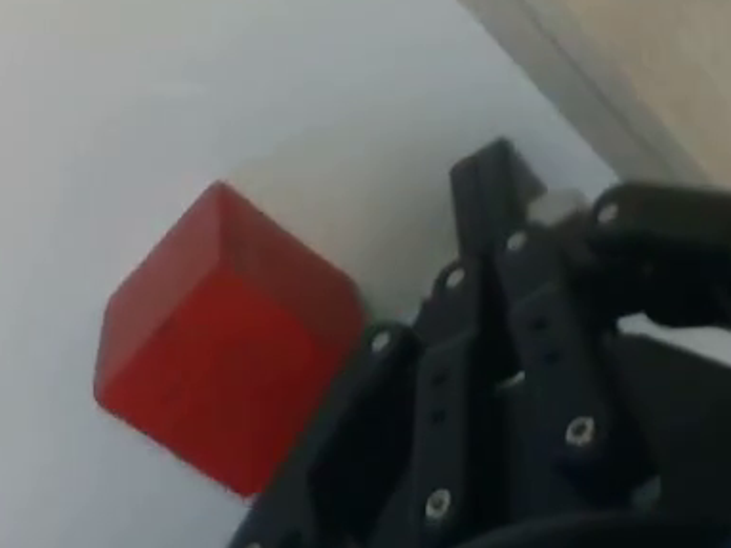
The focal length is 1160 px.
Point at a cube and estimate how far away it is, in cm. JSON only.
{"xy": [222, 342], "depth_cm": 26.8}
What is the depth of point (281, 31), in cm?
28.5
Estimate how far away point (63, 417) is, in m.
0.337
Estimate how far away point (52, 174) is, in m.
0.299
